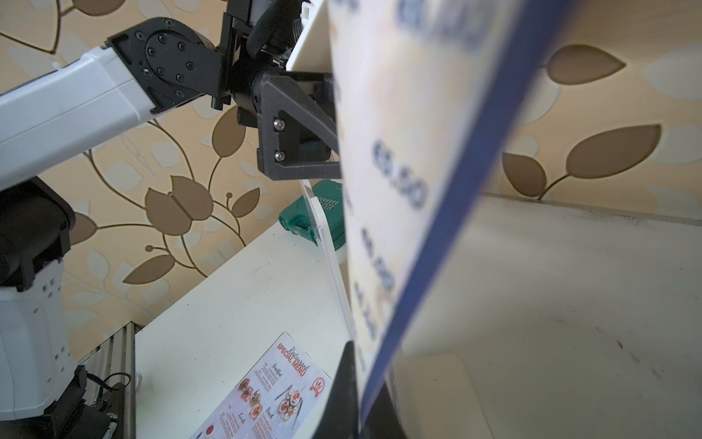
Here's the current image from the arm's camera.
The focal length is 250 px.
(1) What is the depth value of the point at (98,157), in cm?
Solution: 56.6 centimeters, roughly.
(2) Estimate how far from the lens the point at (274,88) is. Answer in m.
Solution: Maybe 0.165 meters.
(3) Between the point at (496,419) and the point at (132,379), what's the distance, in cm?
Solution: About 65.5 centimeters, straight-line.
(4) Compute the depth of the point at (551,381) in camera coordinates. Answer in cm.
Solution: 26.8 centimeters from the camera.
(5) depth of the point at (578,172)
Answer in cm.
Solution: Approximately 42.2 centimeters.
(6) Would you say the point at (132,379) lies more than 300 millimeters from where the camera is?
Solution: Yes
